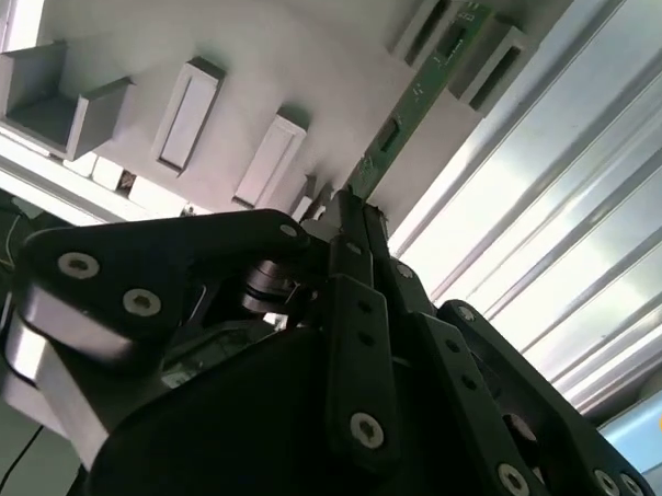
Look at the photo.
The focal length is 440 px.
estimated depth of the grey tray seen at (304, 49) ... 20.3 cm.
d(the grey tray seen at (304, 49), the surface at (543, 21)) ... 10.8 cm.
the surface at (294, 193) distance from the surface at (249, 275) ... 13.6 cm.
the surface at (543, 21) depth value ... 19.3 cm.
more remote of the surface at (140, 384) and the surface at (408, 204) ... The surface at (408, 204).
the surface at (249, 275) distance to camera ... 11.1 cm.
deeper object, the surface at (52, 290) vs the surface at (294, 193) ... The surface at (294, 193).
